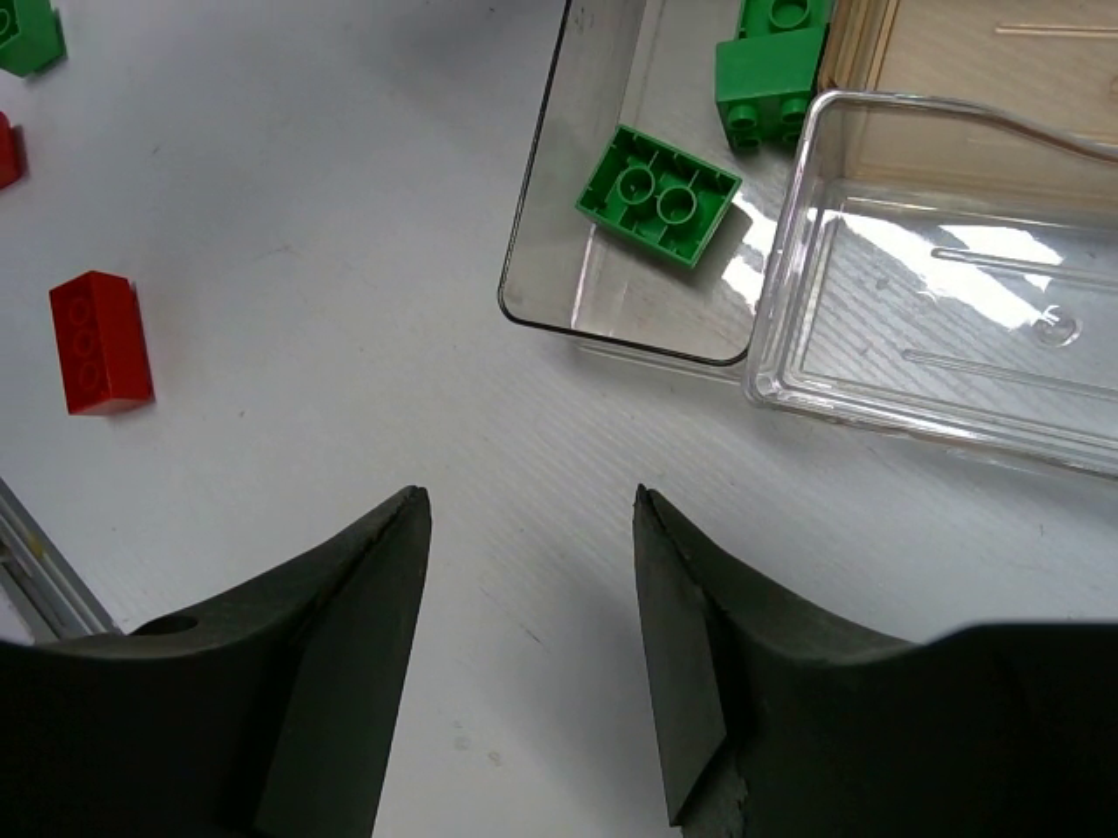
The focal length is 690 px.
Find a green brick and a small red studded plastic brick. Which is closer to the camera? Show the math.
Green brick: pixel (762, 74), depth ~ 20.7 cm
Small red studded plastic brick: pixel (98, 330), depth ~ 32.0 cm
Comparison: 20.7 < 32.0
Closer: green brick
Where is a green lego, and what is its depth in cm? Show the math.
Position in the image: (650, 192)
Edge pixels: (597, 167), (717, 224)
Span in the image = sqrt((717 - 597)**2 + (224 - 167)**2) = 133 px
Actual span ~ 4.6 cm
Distance = focal length * actual span / span in the image = 690 * 4.6 / 133 = 23.9 cm
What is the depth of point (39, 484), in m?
0.367
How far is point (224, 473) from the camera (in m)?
0.321
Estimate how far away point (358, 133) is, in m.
0.298
